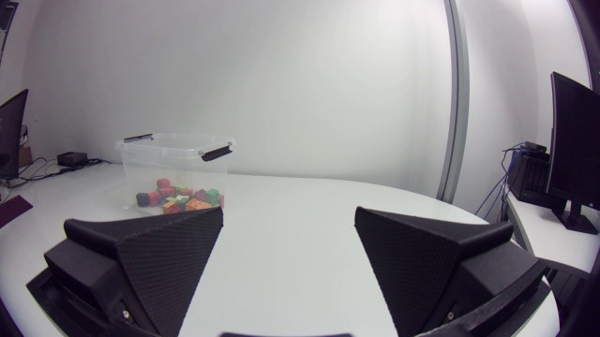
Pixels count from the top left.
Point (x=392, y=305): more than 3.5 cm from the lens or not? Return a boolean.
true
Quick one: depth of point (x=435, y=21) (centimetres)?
65.5
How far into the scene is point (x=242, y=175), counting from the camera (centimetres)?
79.1
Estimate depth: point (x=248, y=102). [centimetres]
75.9
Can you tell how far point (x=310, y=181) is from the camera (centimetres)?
77.1
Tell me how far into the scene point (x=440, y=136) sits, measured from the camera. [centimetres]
77.8
